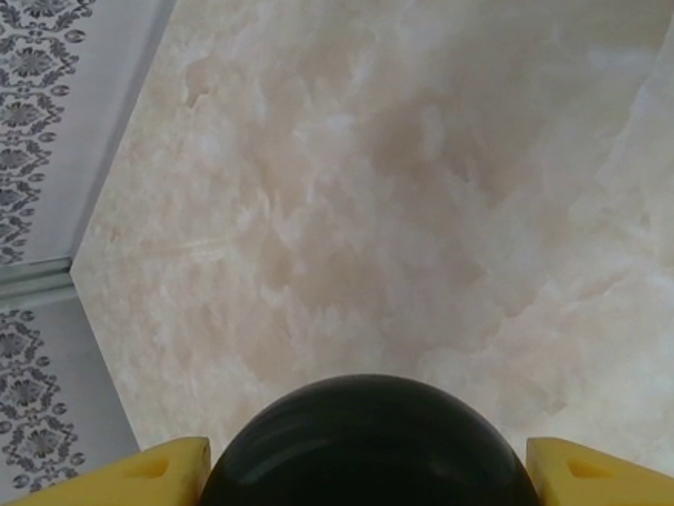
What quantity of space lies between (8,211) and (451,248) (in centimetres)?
51.0

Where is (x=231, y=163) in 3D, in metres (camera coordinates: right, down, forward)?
(-0.071, -0.061, 0.414)

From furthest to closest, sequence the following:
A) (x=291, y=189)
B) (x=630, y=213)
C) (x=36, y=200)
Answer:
1. (x=36, y=200)
2. (x=291, y=189)
3. (x=630, y=213)

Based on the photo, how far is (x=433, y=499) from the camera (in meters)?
0.08

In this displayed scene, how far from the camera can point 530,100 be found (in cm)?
24.3

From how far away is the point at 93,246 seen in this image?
63.5 centimetres

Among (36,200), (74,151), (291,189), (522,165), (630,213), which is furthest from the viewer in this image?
(36,200)

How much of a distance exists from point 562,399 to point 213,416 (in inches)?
12.69

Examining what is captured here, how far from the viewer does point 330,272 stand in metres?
0.36

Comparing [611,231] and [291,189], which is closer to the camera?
[611,231]

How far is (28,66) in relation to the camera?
18.69 inches

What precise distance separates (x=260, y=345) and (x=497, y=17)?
10.67 inches

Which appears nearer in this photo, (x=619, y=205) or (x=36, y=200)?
(x=619, y=205)

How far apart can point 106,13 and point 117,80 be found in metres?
0.07

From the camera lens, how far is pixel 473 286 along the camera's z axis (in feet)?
0.92

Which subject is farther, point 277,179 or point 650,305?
point 277,179

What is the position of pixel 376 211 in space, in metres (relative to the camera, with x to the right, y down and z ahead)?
(0.021, -0.022, 0.320)

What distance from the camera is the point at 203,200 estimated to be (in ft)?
1.48

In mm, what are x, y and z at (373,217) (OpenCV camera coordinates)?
(20, -19, 323)

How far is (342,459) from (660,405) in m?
0.19

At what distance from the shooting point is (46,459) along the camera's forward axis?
65.7 cm

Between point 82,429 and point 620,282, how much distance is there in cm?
63.4

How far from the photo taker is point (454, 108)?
27.1 centimetres
